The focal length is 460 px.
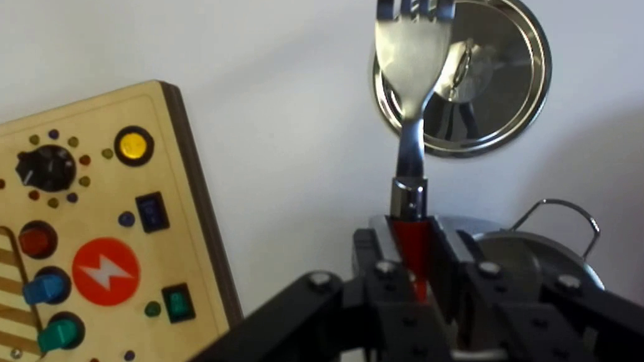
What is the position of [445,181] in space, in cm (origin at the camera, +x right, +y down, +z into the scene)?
(7.4, 0.1, 27.4)

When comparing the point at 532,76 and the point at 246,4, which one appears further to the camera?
the point at 246,4

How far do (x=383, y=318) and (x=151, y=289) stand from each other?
0.669ft

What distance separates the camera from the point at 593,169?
26.5cm

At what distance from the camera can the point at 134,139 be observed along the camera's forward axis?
0.858ft

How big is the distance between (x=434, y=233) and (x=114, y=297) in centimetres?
19.9

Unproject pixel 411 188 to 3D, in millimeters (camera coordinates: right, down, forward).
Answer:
(33, 3, 166)

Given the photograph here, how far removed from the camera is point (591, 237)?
26.7cm

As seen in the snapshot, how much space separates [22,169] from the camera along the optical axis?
0.874 feet

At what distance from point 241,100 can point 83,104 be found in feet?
0.294

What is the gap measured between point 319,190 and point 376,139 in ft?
0.152

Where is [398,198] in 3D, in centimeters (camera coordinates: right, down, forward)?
(2.8, 0.7, 16.8)

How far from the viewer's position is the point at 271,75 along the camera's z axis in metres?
0.283

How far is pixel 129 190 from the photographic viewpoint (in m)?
0.266

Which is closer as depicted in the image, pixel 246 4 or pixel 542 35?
pixel 542 35

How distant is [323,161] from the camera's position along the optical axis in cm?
28.1

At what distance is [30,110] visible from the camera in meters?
0.298

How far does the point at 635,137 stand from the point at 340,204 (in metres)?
0.174

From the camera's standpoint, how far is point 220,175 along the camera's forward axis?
0.288m

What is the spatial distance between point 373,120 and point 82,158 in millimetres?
171
